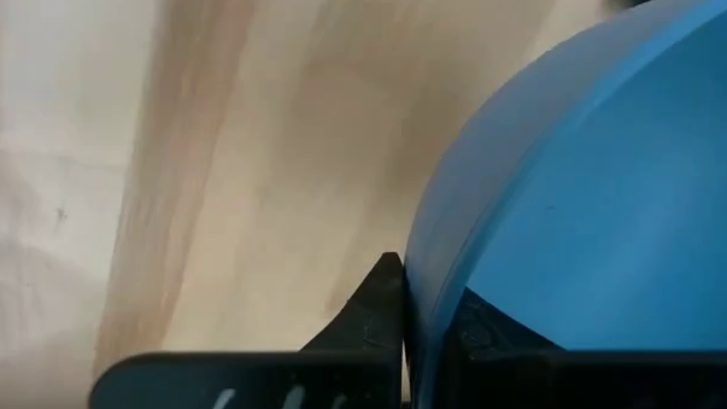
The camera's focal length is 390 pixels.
Is point (133,127) out past 20 cm from the camera? Reply YES or NO. NO
How far is point (112,244) from me, looking through this camera? 14.3 cm
Figure out whether point (58,121) or point (332,136) is nearer the camera. point (58,121)
Does point (424,42) lie farther from the camera than point (710,82)? Reply YES or NO. YES
